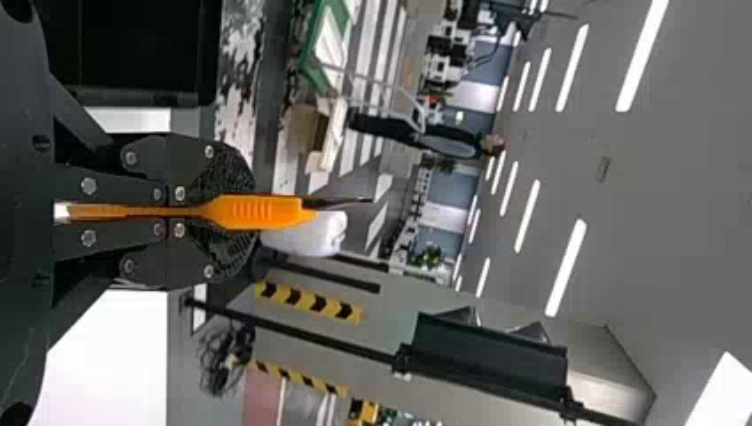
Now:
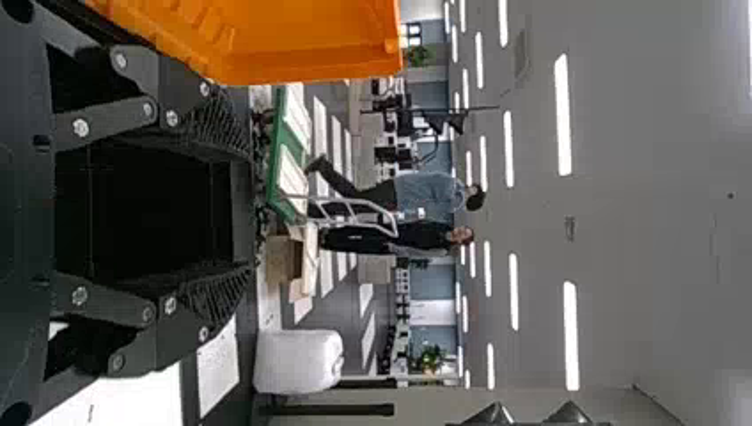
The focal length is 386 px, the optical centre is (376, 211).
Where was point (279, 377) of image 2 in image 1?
[283, 236]
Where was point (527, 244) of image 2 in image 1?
[556, 174]
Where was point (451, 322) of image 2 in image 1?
[459, 230]
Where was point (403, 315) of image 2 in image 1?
[415, 212]
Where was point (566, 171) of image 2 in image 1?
[624, 107]
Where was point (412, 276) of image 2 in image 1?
[434, 178]
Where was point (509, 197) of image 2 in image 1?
[555, 122]
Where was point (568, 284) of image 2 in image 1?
[580, 223]
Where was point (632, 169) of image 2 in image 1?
[695, 121]
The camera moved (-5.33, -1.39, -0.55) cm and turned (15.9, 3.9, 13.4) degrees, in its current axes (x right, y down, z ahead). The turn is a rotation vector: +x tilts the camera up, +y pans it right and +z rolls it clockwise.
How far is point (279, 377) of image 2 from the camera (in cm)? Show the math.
In image 1: (283, 236)
Lens distortion: small
Corrected for the turn = (283, 236) rotated by (-15.9, -3.9, -13.4) degrees = (270, 376)
Disparity in x = 270 - 279 = -9 px, too small to triangulate
Estimated depth ~ 238.0 cm
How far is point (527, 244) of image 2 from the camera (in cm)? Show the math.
In image 1: (556, 174)
Lens distortion: small
Corrected for the turn = (556, 174) rotated by (-15.9, -3.9, -13.4) degrees = (524, 244)
Disparity in x = 524 - 527 = -3 px, too small to triangulate
Estimated depth ~ 573.8 cm
